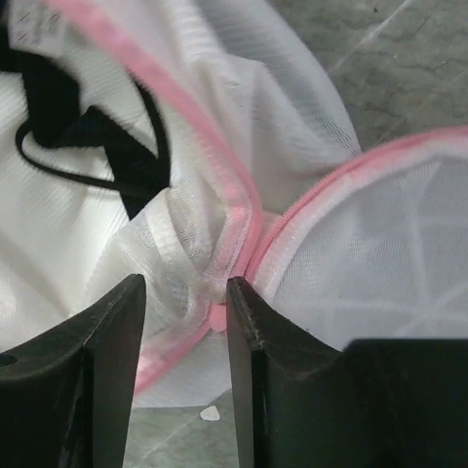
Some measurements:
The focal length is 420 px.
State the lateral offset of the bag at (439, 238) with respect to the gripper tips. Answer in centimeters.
My estimate is 10 cm to the right.
